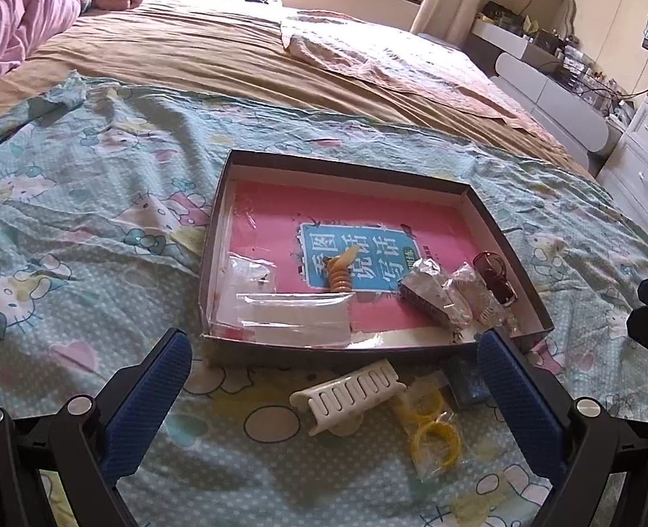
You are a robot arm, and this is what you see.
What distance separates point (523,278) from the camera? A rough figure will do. The depth is 13 in.
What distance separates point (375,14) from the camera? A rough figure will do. The depth is 89 in.
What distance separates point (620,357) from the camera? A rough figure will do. The depth is 12 in.
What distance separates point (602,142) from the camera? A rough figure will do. The depth is 47 in.
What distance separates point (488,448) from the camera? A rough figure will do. The depth is 9 in.
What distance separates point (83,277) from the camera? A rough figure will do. The depth is 9 in.
